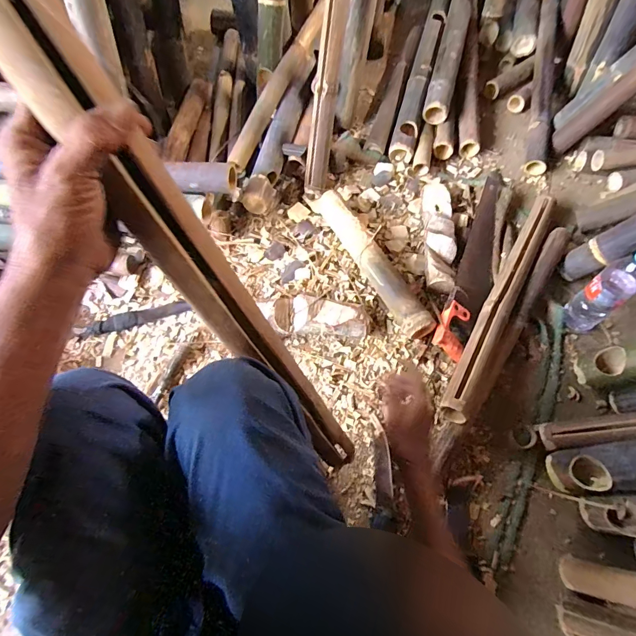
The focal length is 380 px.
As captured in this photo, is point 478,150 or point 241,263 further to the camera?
point 478,150

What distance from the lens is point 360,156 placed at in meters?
1.064

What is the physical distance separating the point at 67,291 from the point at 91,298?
2.188 feet

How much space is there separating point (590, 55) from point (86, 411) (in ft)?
4.787

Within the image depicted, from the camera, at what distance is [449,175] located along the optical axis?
104.6 centimetres

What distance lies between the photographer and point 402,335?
32.56 inches

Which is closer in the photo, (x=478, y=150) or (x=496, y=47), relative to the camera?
(x=478, y=150)

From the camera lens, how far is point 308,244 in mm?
923

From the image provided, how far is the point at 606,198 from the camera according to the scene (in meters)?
0.975

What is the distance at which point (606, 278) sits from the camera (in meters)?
0.727

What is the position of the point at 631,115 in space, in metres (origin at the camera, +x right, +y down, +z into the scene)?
(0.828, -0.534, 1.008)

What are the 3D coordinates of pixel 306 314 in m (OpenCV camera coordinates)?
(-0.024, -0.008, 0.794)

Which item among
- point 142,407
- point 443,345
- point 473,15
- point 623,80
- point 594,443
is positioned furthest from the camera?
point 473,15

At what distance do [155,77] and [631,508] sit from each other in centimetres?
139.2

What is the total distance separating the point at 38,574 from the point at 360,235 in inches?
29.99

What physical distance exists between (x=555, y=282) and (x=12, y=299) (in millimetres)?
993

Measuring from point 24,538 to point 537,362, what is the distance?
854mm

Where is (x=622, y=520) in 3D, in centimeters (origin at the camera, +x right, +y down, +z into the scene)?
(49.0, 32.6, 61.4)

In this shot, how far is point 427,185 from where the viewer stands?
98.5 centimetres

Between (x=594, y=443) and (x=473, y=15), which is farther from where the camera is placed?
(x=473, y=15)

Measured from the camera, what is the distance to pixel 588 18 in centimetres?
104.2

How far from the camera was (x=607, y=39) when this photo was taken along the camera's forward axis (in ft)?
3.316

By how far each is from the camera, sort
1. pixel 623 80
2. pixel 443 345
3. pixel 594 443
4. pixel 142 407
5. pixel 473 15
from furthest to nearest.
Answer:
pixel 473 15 > pixel 623 80 > pixel 443 345 > pixel 594 443 > pixel 142 407
